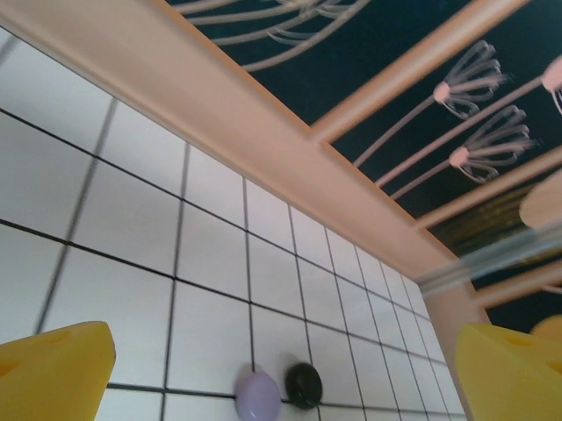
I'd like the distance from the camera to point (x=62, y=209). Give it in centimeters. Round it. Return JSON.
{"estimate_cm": 29}
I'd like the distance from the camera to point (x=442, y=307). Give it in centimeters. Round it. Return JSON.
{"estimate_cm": 89}
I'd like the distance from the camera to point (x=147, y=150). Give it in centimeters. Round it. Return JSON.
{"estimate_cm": 40}
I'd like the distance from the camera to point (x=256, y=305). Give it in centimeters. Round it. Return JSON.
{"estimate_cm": 40}
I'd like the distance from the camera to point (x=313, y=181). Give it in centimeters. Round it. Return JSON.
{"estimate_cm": 59}
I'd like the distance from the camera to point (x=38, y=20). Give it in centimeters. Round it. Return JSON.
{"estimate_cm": 36}
